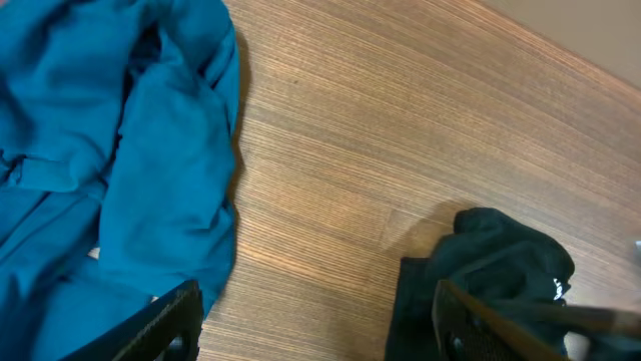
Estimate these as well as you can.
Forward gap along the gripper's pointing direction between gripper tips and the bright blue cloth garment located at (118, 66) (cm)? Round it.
Moving straight along its axis, the tool tip reaches the level of the bright blue cloth garment located at (118, 66) after 18 centimeters.
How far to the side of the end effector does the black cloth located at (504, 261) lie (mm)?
With respect to the gripper tips, the lateral displacement of the black cloth located at (504, 261) is 184 millimeters to the right.
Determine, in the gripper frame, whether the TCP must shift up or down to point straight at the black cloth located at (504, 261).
In the gripper frame, pointing straight at the black cloth located at (504, 261) requires the gripper to move down.
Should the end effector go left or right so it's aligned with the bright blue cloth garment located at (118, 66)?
Aligning the TCP with the bright blue cloth garment located at (118, 66) requires a shift to the left.
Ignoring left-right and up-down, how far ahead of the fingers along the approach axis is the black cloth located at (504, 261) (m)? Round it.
The approach-axis offset between the TCP and the black cloth located at (504, 261) is 0.19 meters.
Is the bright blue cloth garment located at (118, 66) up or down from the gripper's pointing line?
In the end effector's frame, the vertical direction toward the bright blue cloth garment located at (118, 66) is up.
